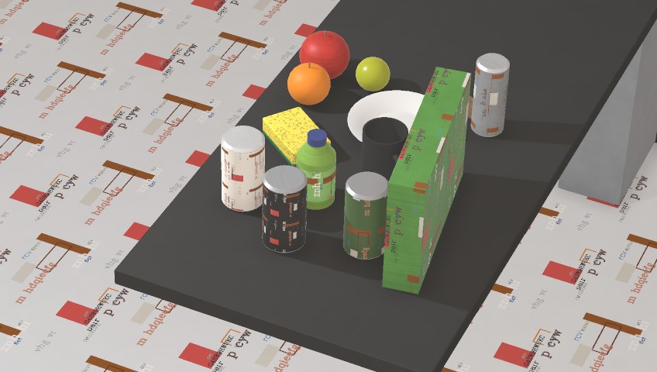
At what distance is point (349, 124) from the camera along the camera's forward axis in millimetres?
3399

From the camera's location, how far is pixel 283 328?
10.019 ft

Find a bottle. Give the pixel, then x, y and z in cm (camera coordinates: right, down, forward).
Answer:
[318, 169], at (-1.6, -2.5, 321.0)

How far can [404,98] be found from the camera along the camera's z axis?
3.467 meters

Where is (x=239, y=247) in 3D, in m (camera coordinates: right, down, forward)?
(-0.133, 0.093, 3.185)

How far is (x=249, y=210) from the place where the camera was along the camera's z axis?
10.650 feet

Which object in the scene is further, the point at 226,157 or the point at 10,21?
the point at 10,21

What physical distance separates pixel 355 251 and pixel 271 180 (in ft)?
0.552

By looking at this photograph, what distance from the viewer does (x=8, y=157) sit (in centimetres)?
478.0

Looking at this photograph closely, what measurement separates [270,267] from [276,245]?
0.122 feet

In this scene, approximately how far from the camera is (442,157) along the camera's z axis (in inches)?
121.69

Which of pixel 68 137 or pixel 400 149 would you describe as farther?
pixel 68 137

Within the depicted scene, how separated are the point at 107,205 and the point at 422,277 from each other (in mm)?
1658

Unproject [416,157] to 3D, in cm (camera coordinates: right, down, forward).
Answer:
(12.6, -4.1, 304.7)

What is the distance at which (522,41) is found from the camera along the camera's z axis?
3.630 meters

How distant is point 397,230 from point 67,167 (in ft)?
6.057

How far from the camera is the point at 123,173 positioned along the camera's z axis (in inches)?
186.93

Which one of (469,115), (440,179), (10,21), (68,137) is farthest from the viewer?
(10,21)
